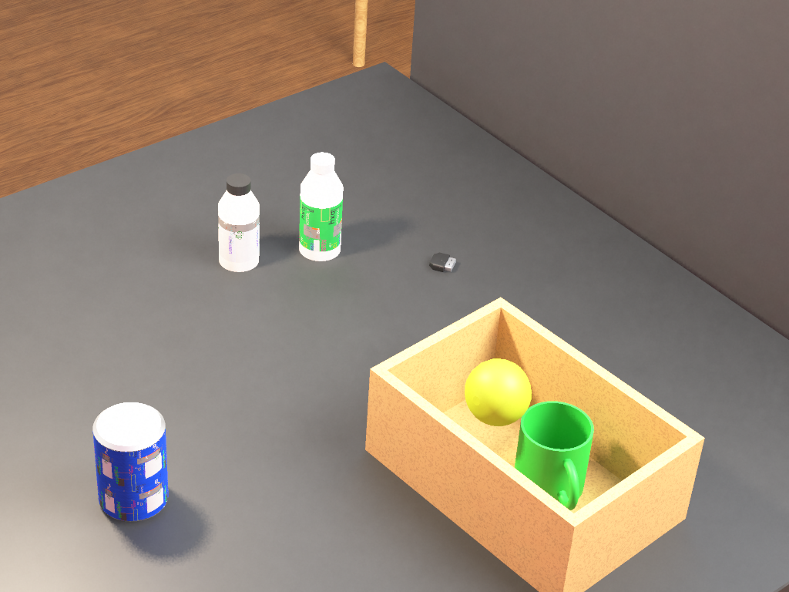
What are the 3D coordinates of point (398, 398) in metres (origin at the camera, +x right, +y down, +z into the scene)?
(0.005, 0.109, 1.727)

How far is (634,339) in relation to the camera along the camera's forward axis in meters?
2.000

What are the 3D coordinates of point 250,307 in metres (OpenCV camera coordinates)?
(-0.178, 0.014, 2.008)

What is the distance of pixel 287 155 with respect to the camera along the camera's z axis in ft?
7.475

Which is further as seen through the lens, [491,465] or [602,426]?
[602,426]

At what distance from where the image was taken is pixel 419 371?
179.2 centimetres

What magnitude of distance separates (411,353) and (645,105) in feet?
1.955

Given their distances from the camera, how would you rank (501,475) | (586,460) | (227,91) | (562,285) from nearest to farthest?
(501,475) → (586,460) → (562,285) → (227,91)

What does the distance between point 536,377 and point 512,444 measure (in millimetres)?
81

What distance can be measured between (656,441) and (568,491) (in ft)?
0.358

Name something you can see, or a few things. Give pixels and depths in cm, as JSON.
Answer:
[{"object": "bottle", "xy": [320, 210], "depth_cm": 204.0}, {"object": "can", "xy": [131, 461], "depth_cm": 165.6}]

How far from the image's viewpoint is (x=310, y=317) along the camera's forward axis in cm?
199.8

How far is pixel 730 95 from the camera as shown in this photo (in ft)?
6.675

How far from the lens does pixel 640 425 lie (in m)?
1.739

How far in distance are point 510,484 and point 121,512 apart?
41.1 centimetres

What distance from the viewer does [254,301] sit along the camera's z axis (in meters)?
2.018

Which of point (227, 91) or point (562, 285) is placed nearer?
point (562, 285)

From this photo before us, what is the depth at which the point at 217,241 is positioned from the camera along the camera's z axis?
211.1cm
